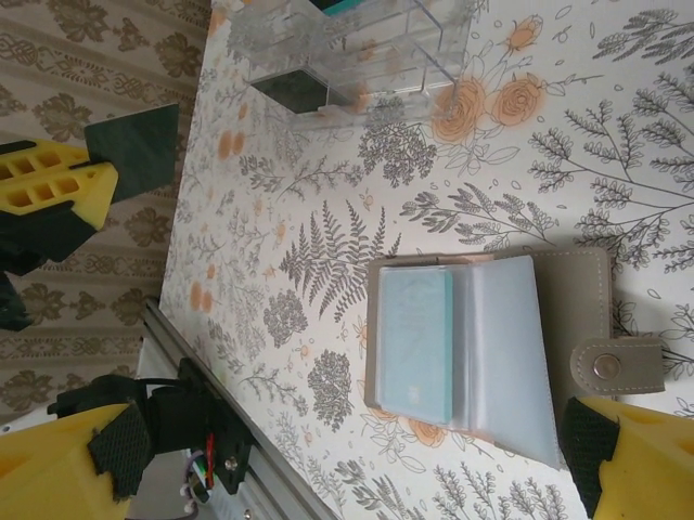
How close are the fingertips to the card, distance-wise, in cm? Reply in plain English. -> I estimate 23.6 centimeters.
